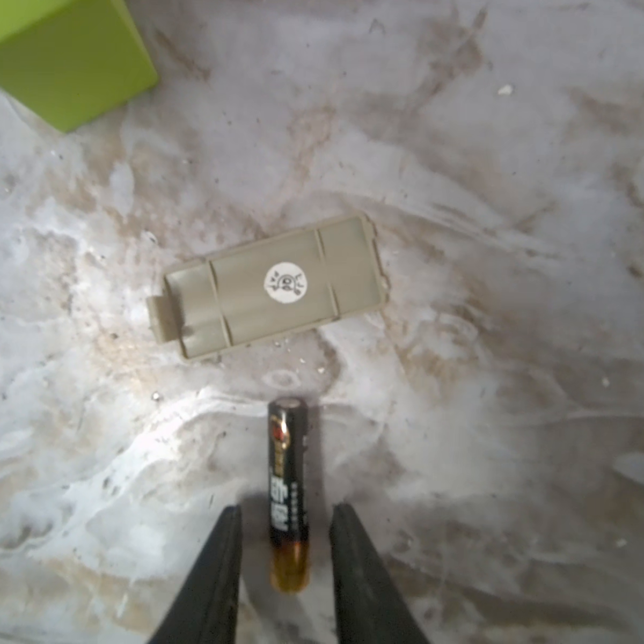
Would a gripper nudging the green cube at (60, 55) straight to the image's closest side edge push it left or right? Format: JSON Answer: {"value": "left"}
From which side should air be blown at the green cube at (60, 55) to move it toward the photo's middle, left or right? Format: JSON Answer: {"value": "left"}
